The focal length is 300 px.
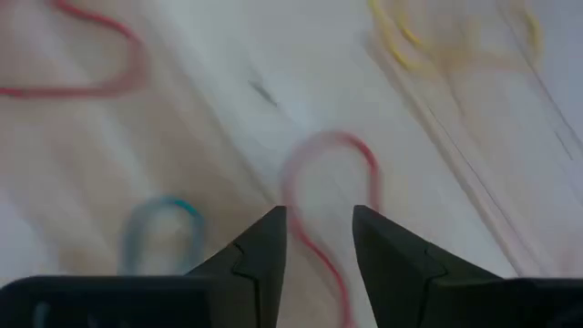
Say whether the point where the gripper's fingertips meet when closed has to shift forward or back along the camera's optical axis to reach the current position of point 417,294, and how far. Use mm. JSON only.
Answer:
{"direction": "back", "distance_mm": 47}

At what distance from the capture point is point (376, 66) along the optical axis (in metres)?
0.14

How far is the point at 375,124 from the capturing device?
135 mm

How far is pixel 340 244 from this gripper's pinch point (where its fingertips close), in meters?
0.03

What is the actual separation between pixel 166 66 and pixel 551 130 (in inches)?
7.43

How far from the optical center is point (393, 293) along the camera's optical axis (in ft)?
0.24

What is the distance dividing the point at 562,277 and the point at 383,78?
0.13m

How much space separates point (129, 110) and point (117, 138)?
0.01 meters

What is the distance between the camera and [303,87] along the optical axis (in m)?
0.13

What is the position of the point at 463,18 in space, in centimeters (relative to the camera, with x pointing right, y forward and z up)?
(8.6, 14.8, 7.5)

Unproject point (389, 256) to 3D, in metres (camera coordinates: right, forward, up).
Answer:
(0.025, 0.076, -0.023)

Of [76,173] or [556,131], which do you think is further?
[556,131]

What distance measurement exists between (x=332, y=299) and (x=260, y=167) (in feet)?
0.21

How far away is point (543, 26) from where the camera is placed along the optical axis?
0.15 metres

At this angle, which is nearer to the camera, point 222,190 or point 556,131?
point 222,190

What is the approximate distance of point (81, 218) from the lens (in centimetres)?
11.3

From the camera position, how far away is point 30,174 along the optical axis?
11.1cm

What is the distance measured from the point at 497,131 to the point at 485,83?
0.082ft

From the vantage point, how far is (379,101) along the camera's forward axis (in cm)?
13.7

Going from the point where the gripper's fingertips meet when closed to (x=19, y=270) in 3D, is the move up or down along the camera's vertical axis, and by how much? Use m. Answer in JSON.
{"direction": "down", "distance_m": 0.020}

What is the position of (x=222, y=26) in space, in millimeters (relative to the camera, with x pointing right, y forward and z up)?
(-31, 129, 61)

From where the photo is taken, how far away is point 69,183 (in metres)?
0.11

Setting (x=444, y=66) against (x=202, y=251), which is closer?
(x=202, y=251)

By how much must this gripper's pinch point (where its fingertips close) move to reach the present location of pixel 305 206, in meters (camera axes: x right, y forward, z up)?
(-0.005, 0.018, 0.001)

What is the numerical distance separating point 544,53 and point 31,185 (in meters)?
0.24
